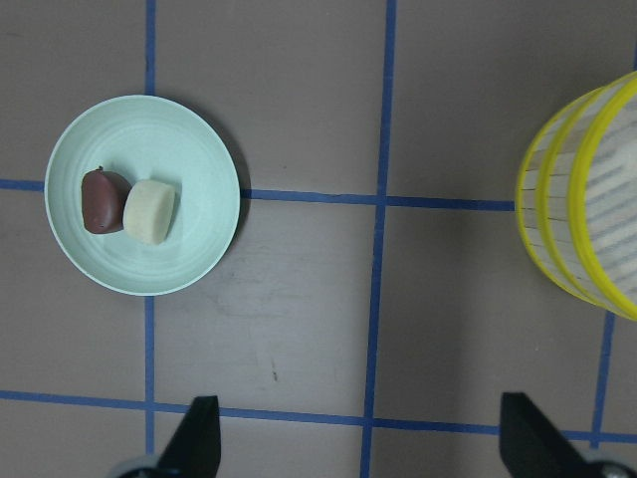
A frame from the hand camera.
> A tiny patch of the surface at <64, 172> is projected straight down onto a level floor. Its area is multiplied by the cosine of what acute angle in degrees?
49
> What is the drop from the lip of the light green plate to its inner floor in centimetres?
2.3
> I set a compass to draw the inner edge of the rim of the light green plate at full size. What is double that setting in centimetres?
19.1
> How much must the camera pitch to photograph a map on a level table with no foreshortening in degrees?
7
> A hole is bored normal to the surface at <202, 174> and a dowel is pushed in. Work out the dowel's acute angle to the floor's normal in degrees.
2
